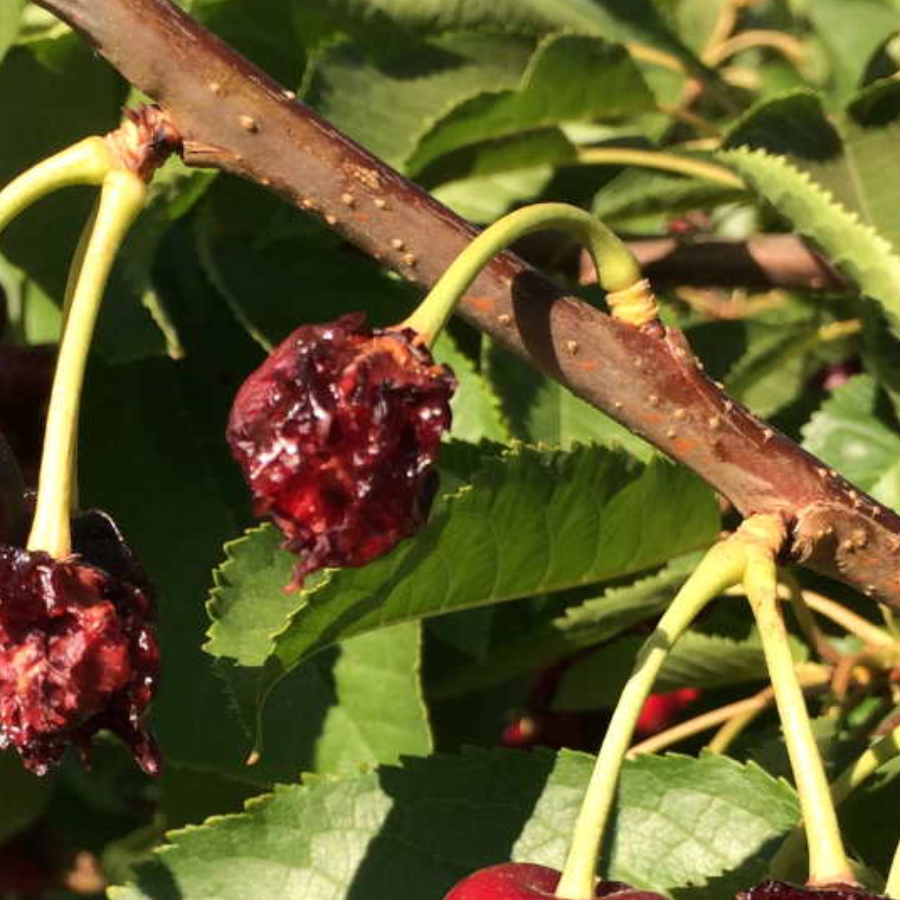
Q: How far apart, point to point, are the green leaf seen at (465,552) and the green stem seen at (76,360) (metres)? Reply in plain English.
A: Taking depth into account, the green leaf seen at (465,552) and the green stem seen at (76,360) are 0.055 m apart.
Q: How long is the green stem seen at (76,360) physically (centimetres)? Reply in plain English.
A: Physically, the green stem seen at (76,360) is about 3.1 cm in length.
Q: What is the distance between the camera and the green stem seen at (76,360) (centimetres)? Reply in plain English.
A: In camera coordinates, the green stem seen at (76,360) has a depth of 20.0 cm.
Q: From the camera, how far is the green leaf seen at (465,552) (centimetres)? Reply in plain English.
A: In this image, the depth of the green leaf seen at (465,552) is roughly 24.4 cm.
